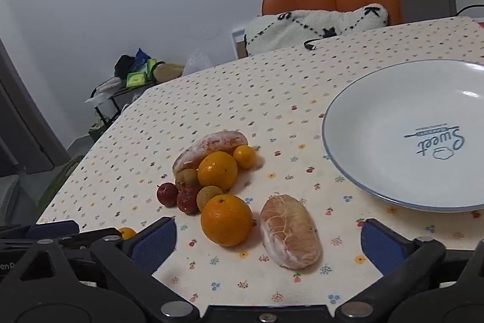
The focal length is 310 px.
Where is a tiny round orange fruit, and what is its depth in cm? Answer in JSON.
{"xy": [225, 219], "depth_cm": 22.6}
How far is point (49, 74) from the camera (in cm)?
213.0
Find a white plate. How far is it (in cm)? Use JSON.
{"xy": [431, 136], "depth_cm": 25.5}
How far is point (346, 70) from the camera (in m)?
0.424
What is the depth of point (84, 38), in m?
1.903
